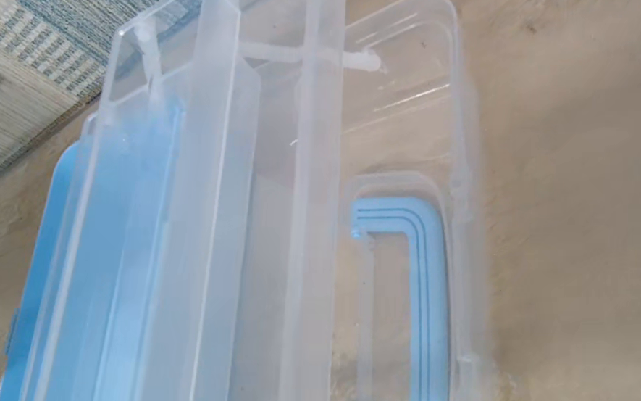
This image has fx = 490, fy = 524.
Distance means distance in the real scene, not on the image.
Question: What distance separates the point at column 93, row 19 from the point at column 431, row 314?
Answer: approximately 47 centimeters

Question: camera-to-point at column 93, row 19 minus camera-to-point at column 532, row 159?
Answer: approximately 30 centimeters

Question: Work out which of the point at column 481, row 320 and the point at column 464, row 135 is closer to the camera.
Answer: the point at column 481, row 320

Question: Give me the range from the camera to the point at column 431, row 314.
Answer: approximately 24 centimeters

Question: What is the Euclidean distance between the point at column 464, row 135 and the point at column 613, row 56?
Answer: approximately 8 centimeters

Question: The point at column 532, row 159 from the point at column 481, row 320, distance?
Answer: approximately 8 centimeters

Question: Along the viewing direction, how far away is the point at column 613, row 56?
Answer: approximately 23 centimeters

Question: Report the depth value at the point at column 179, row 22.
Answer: approximately 23 centimeters

